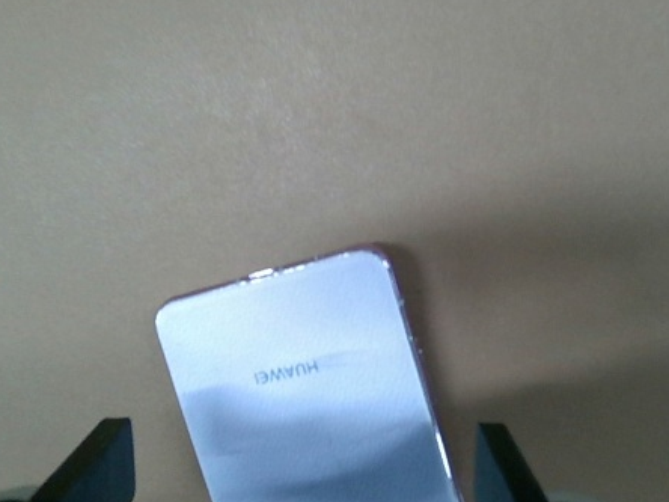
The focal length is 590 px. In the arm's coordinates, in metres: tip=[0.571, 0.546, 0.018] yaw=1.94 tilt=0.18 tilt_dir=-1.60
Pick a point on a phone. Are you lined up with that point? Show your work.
Phone: at (312, 400)
Going straight down, the gripper lands at: (316, 426)
Offset right in the image ≈ -0.001 m
Offset up in the image ≈ 0.008 m
Image right, in the arm's axes = (cos(yaw), sin(yaw)) = (cos(1.94), sin(1.94)) = (-0.361, 0.933)
Image up, in the arm's axes = (-sin(yaw), cos(yaw)) = (-0.933, -0.361)
Move = offset right × image right + offset up × image up = -0.001 × (-0.361, 0.933) + 0.008 × (-0.933, -0.361) = (-0.007, -0.004) m
Target = tip + move = (0.571, 0.546) + (-0.007, -0.004) = (0.564, 0.542) m
Length of the move = √((-0.007)² + (-0.004)²) = 0.008 m
Lined up (within 0.02 m)? 0.008 < 0.02, so yes
